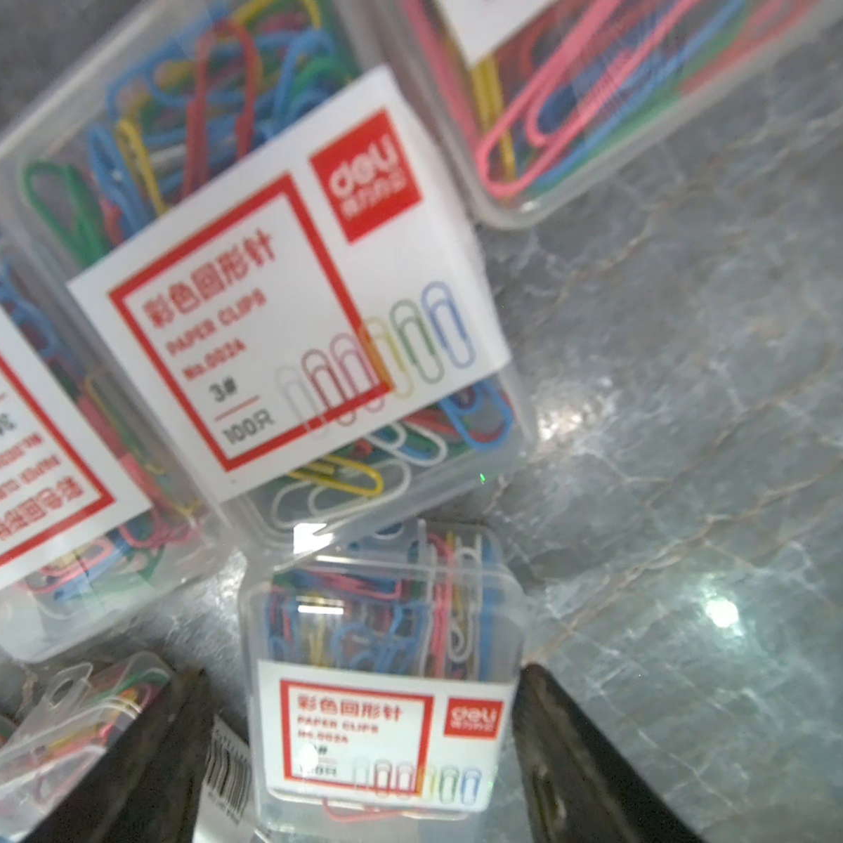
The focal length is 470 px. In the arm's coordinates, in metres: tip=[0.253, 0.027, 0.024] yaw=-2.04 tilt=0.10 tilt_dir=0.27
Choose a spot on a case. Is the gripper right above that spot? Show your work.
Case: at (606, 72)
Going straight down, the gripper lands at: (363, 689)
Gap right in the image: about 0.027 m
Gap up in the image: about 0.097 m
Image right, in the arm's axes = (cos(yaw), sin(yaw)) = (cos(-2.04), sin(-2.04)) = (-0.452, -0.892)
Image up, in the arm's axes = (-sin(yaw), cos(yaw)) = (0.892, -0.452)
Move = gap right * image right + gap up * image up = 0.027 * (-0.452, -0.892) + 0.097 * (0.892, -0.452) = (0.074, -0.068) m
Goal = tip + move = (0.253, 0.027) + (0.074, -0.068) = (0.327, -0.041) m
Length of the move = sqrt(0.074^2 + (-0.068)^2) = 0.100 m
Lined up (within 0.02 m)? 0.100 >= 0.02, so no
